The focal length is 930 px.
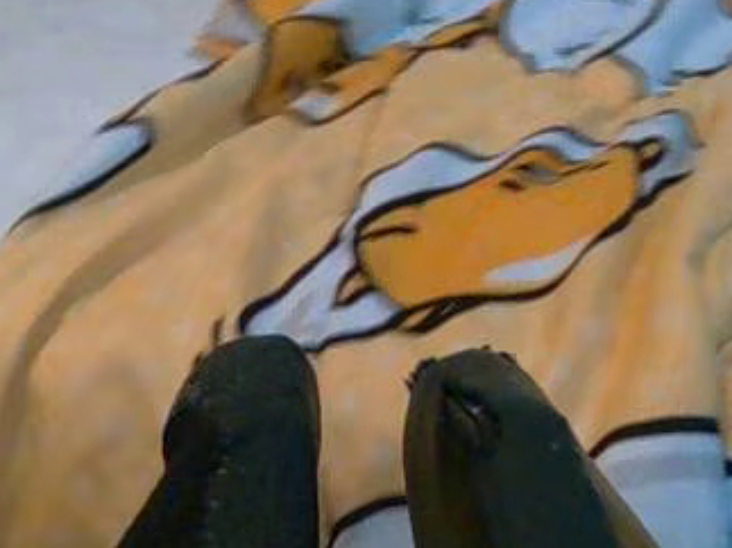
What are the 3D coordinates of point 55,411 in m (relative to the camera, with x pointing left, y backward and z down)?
(0.133, -0.381, 0.059)

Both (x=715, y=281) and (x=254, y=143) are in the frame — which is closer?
(x=715, y=281)

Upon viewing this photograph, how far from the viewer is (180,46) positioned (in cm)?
69.9

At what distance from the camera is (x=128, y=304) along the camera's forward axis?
402 millimetres

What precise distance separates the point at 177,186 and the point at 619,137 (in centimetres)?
22.2

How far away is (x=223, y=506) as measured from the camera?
66 millimetres

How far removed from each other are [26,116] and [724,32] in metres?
0.454

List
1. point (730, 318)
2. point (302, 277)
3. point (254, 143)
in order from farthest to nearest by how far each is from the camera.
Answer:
point (254, 143)
point (302, 277)
point (730, 318)

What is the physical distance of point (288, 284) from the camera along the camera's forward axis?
1.341ft

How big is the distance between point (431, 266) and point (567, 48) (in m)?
0.243

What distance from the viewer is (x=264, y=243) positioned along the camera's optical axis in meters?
0.432

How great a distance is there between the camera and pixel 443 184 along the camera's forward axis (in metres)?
0.456

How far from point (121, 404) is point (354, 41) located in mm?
328

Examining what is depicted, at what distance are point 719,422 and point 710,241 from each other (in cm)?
8.6

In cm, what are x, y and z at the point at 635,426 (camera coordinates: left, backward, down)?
(-8.9, -31.0, 5.1)

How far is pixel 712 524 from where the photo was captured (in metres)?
0.293

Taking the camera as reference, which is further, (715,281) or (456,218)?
(456,218)

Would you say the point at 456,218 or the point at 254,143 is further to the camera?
the point at 254,143

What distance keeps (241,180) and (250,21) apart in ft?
0.819

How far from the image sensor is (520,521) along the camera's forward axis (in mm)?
67

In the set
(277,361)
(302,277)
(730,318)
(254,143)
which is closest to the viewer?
(277,361)

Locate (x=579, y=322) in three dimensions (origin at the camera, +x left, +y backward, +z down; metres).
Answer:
(-0.079, -0.352, 0.019)

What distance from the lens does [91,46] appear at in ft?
2.398
